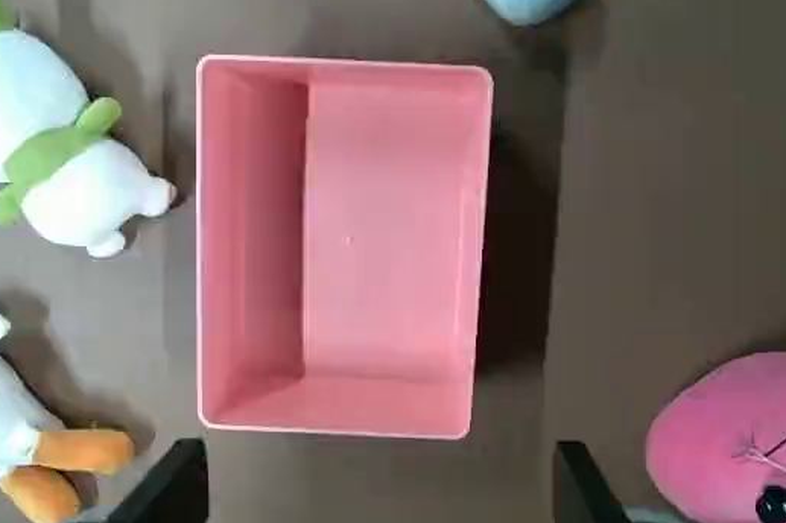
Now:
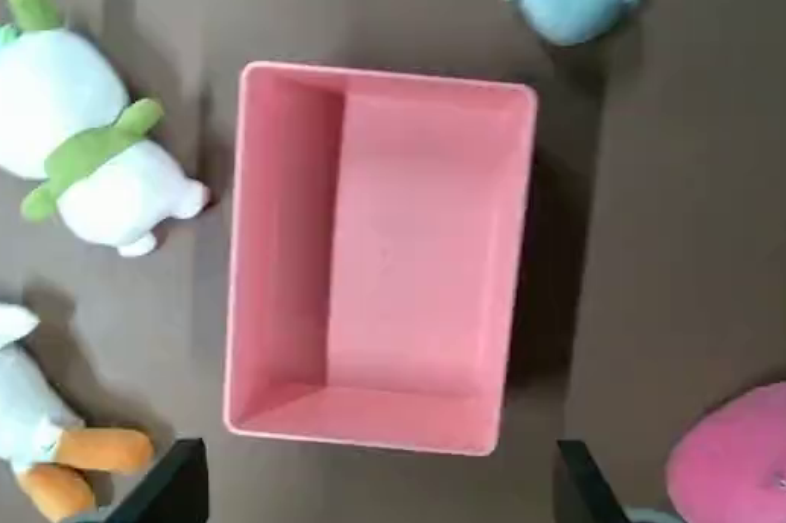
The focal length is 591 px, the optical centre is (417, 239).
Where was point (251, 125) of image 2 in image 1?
[210, 119]
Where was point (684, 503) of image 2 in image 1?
[662, 477]
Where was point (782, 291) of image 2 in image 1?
[753, 263]
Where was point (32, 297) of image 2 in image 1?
[4, 301]
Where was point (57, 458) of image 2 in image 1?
[37, 460]
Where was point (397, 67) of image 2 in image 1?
[358, 54]
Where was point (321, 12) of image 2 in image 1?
[279, 2]
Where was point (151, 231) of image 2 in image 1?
[119, 231]
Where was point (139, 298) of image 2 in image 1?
[112, 298]
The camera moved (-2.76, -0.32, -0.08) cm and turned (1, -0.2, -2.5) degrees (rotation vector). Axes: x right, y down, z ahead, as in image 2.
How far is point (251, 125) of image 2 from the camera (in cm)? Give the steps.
In image 1: (210, 119)
Lens distortion: small
Corrected for the turn = (210, 119) rotated by (-1, 0.2, 2.5) degrees = (218, 121)
Shift in x = 218 - 251 = -33 px
Pixels from centre = 218 - 417 = -199 px
Depth = (focal length * move right - pixels from centre * move ahead) / shift = (591 * (-2.76) - (-199) * (-0.08)) / (-33) = (-1631.16 - 15.92) / (-33) = -1647.08 / (-33) = 49.9 cm
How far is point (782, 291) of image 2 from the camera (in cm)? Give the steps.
In image 1: (753, 263)
Lens distortion: small
Corrected for the turn = (753, 263) rotated by (-1, 0.2, 2.5) degrees = (755, 288)
Shift in x = 755 - 782 = -27 px
Pixels from centre = 755 - 417 = 338 px
Depth = (focal length * move right - pixels from centre * move ahead) / shift = (591 * (-2.76) - 338 * (-0.08)) / (-27) = (-1631.16 - (-27.04)) / (-27) = -1604.12 / (-27) = 59.4 cm
